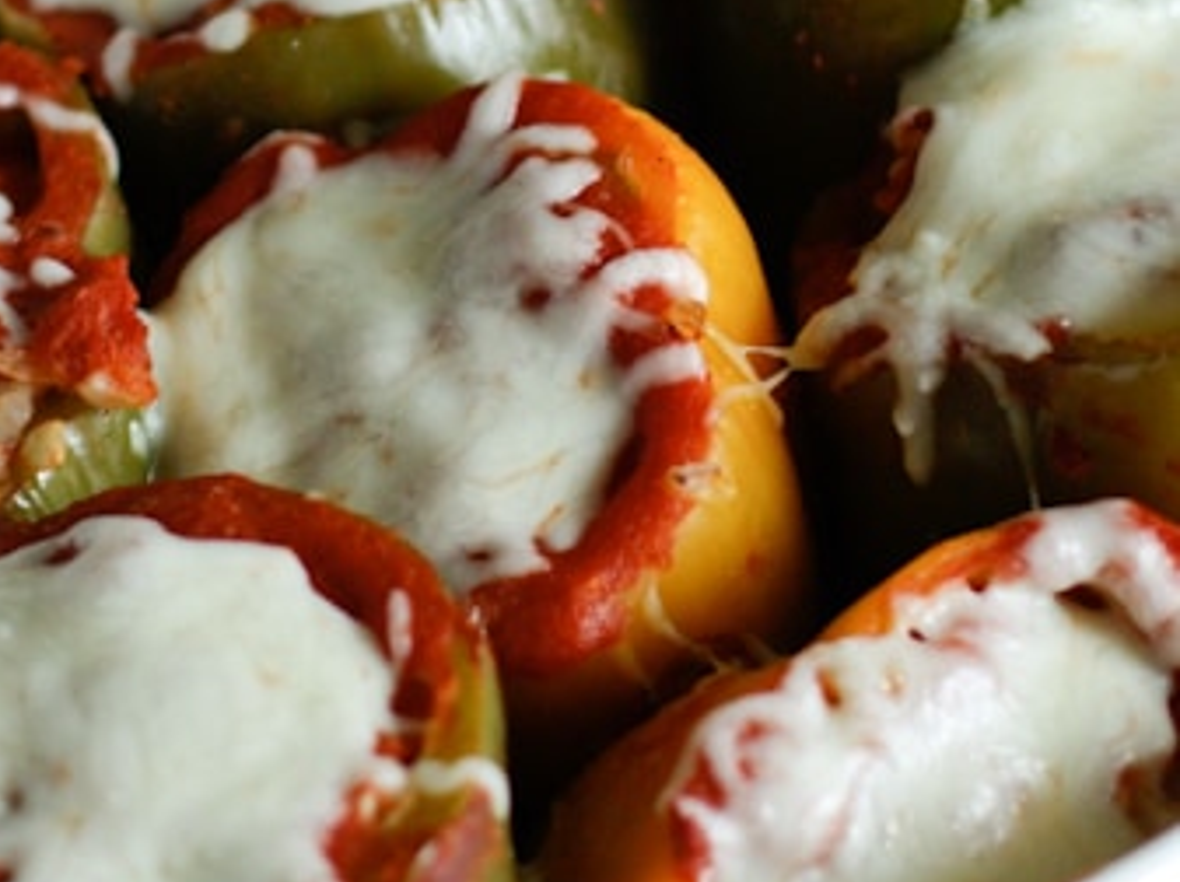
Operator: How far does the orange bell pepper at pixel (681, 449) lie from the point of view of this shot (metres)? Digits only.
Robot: 0.529
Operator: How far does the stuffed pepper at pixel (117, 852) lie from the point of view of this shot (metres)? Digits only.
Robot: 0.490
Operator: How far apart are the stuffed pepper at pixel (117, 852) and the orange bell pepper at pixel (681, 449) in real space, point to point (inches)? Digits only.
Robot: 2.9
